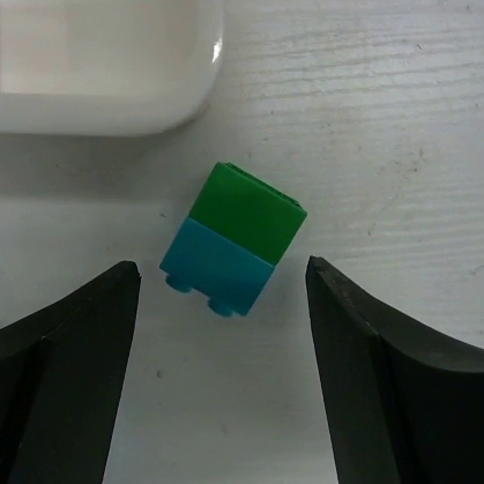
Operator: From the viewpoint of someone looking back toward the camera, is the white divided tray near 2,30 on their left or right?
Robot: right
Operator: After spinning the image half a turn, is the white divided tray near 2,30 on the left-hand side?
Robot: no
